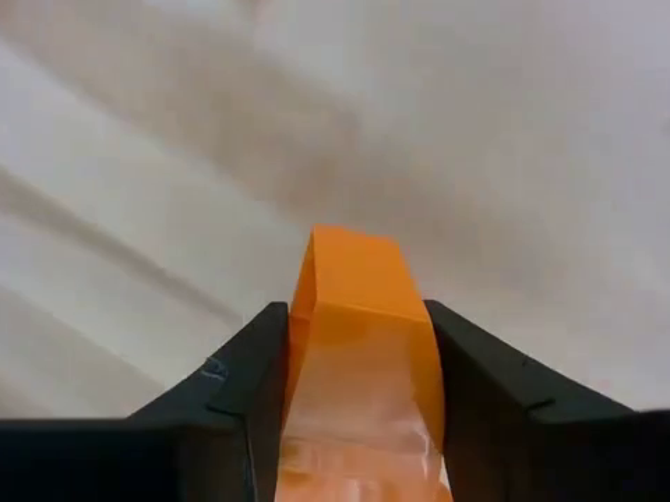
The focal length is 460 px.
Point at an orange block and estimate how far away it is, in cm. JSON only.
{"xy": [366, 399], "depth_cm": 8.3}
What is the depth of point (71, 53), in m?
0.145
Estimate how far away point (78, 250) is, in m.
0.164
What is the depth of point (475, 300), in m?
0.139
